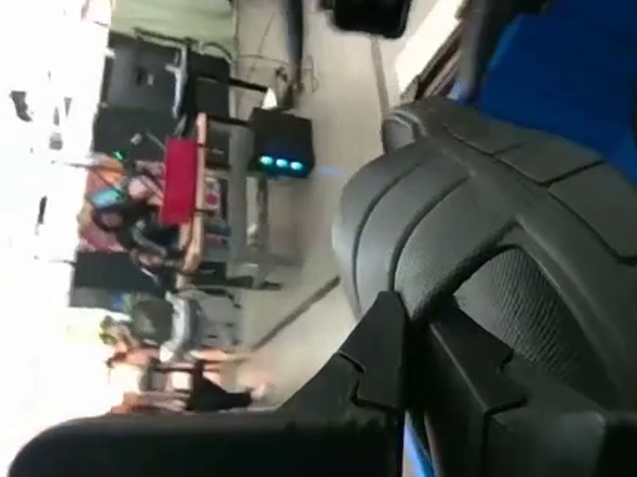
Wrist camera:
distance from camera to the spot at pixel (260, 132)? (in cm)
371

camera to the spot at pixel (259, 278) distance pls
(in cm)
421

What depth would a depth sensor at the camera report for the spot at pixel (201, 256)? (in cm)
352

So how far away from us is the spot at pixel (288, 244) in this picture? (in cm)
414

